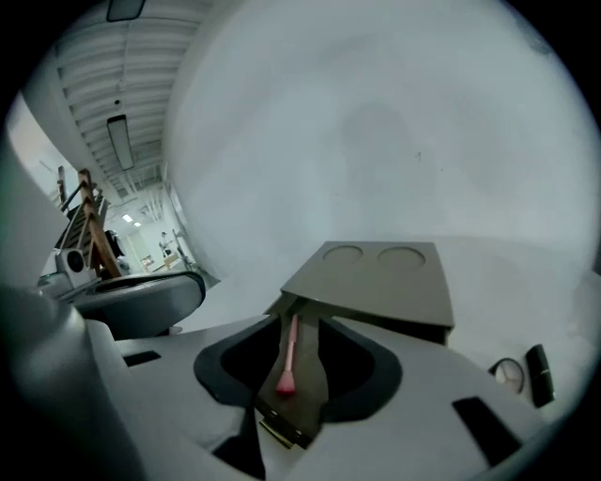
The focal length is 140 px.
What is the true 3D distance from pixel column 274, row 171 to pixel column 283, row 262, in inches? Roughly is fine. Straight line: 14 in.
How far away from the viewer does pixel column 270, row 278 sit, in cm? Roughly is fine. Approximately 39 cm.
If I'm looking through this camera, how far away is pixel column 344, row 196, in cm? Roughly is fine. 42 cm, roughly.
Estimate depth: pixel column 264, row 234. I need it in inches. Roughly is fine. I'd say 30 in.
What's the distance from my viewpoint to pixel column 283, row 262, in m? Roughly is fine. The camera is 0.49 m from pixel column 283, row 262.
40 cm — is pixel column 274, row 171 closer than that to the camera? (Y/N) N.
